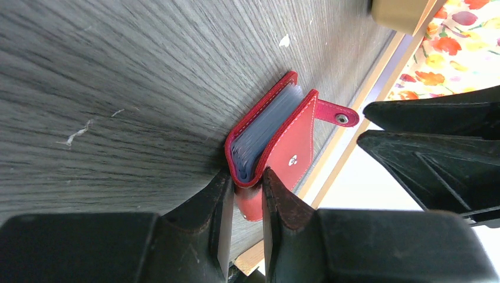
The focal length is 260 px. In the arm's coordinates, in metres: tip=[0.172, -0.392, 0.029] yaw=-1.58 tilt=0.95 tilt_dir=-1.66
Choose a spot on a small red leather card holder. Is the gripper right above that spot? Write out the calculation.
Small red leather card holder: at (289, 147)
Spot straight below the gripper: (228, 163)
Offset right in the image ≈ 0.025 m
Offset up in the image ≈ 0.009 m
Image right, in the arm's axes = (cos(yaw), sin(yaw)) = (cos(-1.58), sin(-1.58)) = (-0.009, -1.000)
Image up, in the arm's axes = (-sin(yaw), cos(yaw)) = (1.000, -0.009)
Move = offset right × image right + offset up × image up = 0.025 × (-0.009, -1.000) + 0.009 × (1.000, -0.009) = (0.009, -0.025) m
Target = tip + move = (0.172, -0.392) + (0.009, -0.025) = (0.181, -0.417) m
Distance to move = √(0.009² + (-0.025)²) = 0.027 m
Lined up (within 0.02 m)? 0.027 ≥ 0.02, so no
